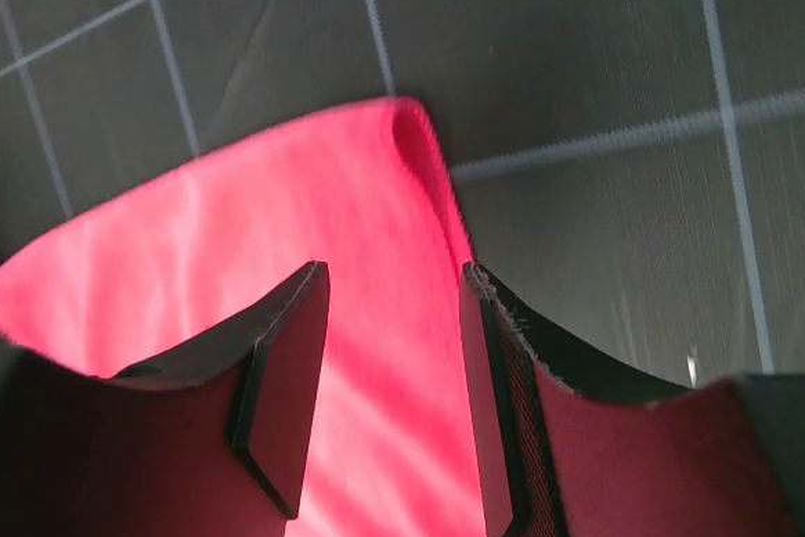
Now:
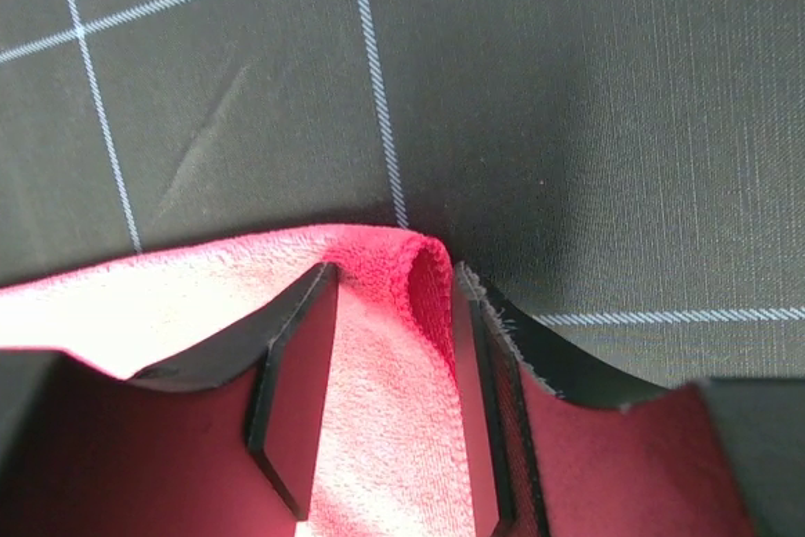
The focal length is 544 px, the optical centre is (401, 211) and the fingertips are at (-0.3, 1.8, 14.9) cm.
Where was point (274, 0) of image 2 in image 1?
out of view
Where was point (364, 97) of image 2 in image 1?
[360, 6]
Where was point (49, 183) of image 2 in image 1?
[129, 114]
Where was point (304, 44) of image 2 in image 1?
out of view
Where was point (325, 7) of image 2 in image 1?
out of view
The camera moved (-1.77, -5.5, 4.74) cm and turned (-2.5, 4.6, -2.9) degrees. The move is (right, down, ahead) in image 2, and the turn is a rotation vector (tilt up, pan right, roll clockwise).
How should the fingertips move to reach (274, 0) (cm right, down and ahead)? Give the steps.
In image 1: out of view, so can't triangulate
Estimated depth ~ 15.3 cm
Right of the camera = (x - centre x) * depth / focal length = (274 - 401) * 15.3 / 544 = -3.6 cm
Down from the camera = (y - centre y) * depth / focal length = (0 - 211) * 15.3 / 544 = -5.9 cm
From the fingertips = (right, down, depth) - fingertips = (-3.6, -5.9, 15.3) - (-0.3, 1.8, 14.9) = (-3.3, -7.7, 0.4) cm
Would closing now pinch that exact spot? no
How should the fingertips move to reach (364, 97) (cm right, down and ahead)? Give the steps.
In image 1: (360, 6)
Lens distortion: small
Without the rotation = (360, 6) rotated by (2.5, -4.6, 2.9) degrees = (326, -27)
Parallax in y = -27 - 97 = -124 px
Pixels from centre = -27 - 211 = -238 px
Depth = (focal length * move down - pixels from centre * move ahead) / parallax = (544 * (-5.5) - (-238) * 4.74) / (-124) = (-2992 - (-1128.12)) / (-124) = -1863.88 / (-124) = 15.0 cm
Right of the camera = (x - centre x) * depth / focal length = (364 - 401) * 15.0 / 544 = -1.0 cm
Down from the camera = (y - centre y) * depth / focal length = (97 - 211) * 15.0 / 544 = -3.1 cm
From the fingertips = (right, down, depth) - fingertips = (-1.0, -3.1, 15.0) - (-0.3, 1.8, 14.9) = (-0.7, -4.9, 0.1) cm
Would closing now pinch that exact spot? no
